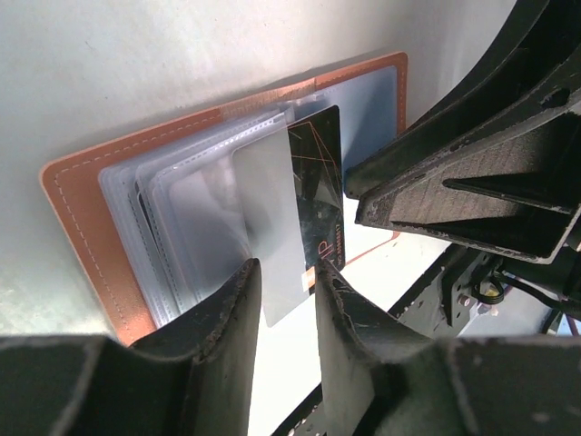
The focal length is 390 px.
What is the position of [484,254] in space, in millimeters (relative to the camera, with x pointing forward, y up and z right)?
(338, -32, 168)

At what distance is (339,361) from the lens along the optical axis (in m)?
0.073

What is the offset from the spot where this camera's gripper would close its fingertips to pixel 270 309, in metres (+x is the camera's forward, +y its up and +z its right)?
(0.021, -0.021, -0.007)

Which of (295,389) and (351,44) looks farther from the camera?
(295,389)

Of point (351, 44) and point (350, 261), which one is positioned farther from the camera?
point (350, 261)

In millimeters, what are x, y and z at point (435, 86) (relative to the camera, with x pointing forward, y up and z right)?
(215, 72, 80)

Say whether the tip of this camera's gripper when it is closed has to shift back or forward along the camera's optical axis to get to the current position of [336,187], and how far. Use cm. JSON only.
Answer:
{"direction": "forward", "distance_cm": 2.0}

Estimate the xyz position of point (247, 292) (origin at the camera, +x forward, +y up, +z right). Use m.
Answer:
(0.113, -0.021, -0.012)

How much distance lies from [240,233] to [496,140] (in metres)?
0.101

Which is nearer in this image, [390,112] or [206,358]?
[206,358]

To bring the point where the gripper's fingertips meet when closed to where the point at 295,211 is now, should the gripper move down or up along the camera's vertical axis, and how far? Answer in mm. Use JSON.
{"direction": "up", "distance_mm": 21}

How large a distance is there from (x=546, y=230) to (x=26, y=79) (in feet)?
0.617

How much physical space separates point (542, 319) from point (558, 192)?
2.118 ft

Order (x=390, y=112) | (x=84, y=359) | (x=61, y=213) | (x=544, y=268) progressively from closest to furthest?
(x=84, y=359) → (x=61, y=213) → (x=390, y=112) → (x=544, y=268)

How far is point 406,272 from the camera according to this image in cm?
27.6

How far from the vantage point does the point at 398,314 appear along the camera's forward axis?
0.291 metres

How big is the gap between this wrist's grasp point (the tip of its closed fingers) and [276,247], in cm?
1.2

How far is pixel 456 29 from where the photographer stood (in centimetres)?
20.8

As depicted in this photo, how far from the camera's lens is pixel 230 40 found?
128 millimetres

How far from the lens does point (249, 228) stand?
14.7cm

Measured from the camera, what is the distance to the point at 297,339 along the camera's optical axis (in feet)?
0.717

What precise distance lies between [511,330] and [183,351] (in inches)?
23.72

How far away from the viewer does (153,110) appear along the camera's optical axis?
121 millimetres

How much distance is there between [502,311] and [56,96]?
1.681 feet

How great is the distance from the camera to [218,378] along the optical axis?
64 millimetres

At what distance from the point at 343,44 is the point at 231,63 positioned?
5.5 centimetres

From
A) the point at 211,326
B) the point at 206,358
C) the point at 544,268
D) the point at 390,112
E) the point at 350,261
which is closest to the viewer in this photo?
the point at 206,358
